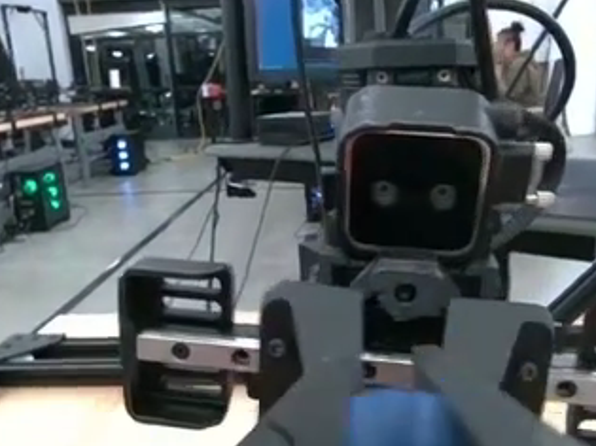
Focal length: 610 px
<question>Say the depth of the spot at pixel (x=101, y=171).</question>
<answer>Roughly 598.6 cm</answer>
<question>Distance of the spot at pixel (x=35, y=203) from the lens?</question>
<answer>Roughly 450.6 cm</answer>
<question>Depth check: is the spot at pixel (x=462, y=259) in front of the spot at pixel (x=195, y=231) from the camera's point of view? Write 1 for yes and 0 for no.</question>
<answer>1</answer>
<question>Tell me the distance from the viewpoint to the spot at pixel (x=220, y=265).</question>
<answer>Roughly 20.5 cm</answer>
